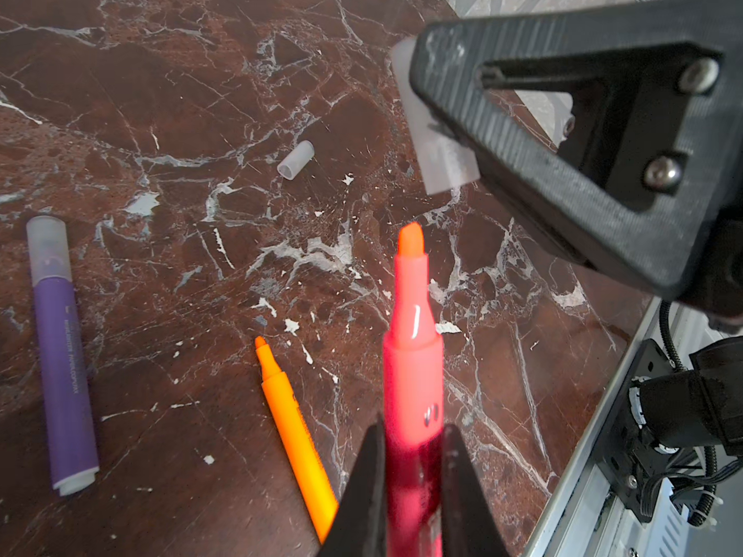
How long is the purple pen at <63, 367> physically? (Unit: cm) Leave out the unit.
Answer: 13.6
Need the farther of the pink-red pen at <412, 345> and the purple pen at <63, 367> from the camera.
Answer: purple pen
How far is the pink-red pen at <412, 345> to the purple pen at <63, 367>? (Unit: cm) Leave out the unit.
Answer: 20.3
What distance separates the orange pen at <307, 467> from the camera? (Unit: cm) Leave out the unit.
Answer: 20.3
